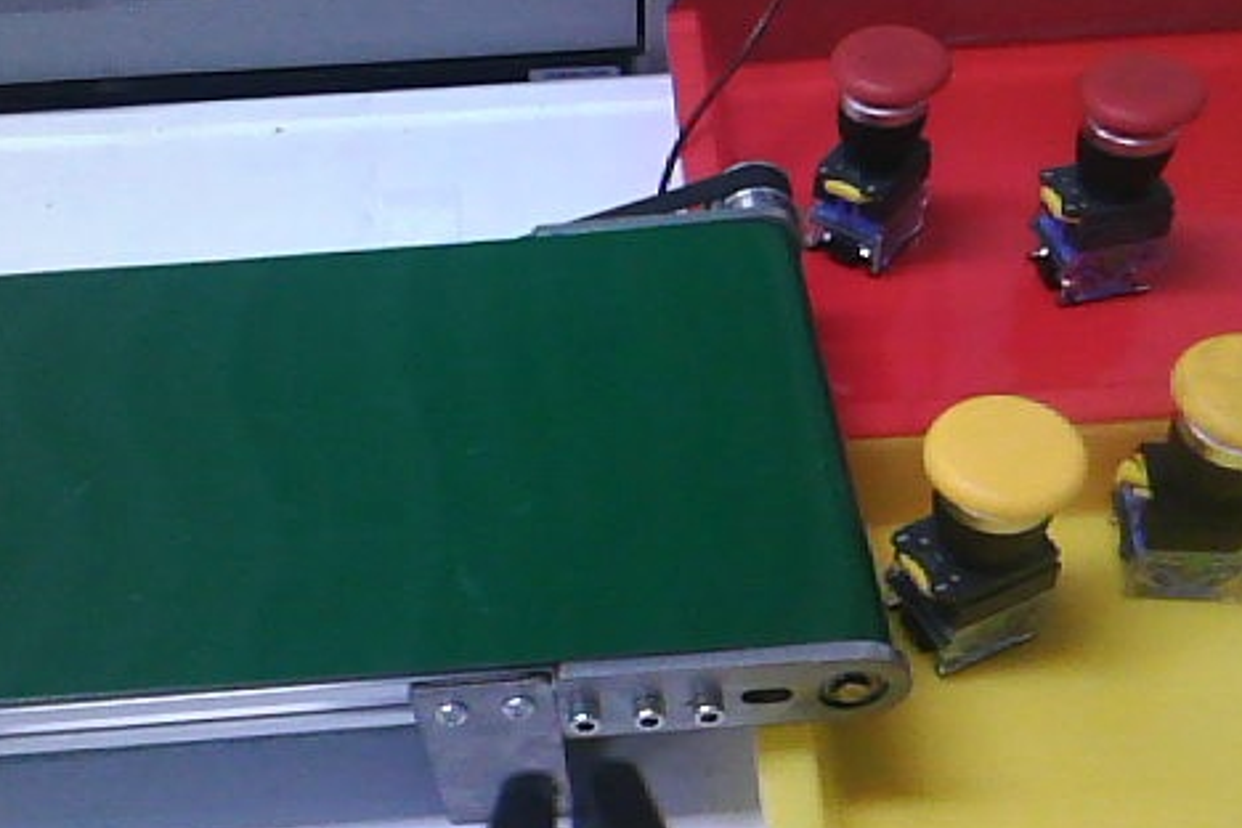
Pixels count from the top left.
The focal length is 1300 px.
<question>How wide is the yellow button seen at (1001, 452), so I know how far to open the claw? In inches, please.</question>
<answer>approximately 1.4 inches</answer>
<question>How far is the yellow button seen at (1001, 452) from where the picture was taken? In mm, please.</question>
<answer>approximately 314 millimetres</answer>
